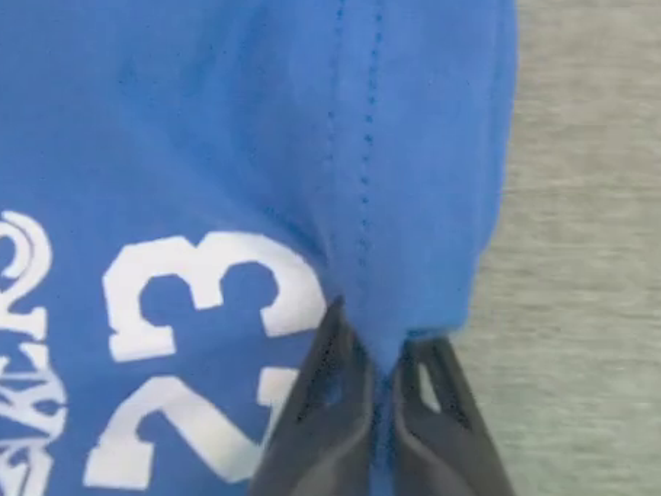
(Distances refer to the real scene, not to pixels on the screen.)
### How far is the point at 84,2 to the point at 438,387? Answer in a sentence.
That's roughly 6.9 cm.

### Give me the depth of the point at 346,21. Tell me briefly.
9.5 cm or so.

### How far does the camera sit from the point at 84,2? Answer in a sentence.
It's 9.8 cm away.

### the depth at the point at 304,371? Tell me briefly.
Looks like 8.6 cm.

### How far is the point at 438,387 from where the picture was taken? Answer in a sentence.
The camera is 8.6 cm from the point at 438,387.

### Estimate how far from the lens the point at 388,182 is. Tell me briefly.
9.2 cm from the camera.

### I'd like the distance from the camera to the point at 112,456. Answer in a sentence.
It's about 10.1 cm away.

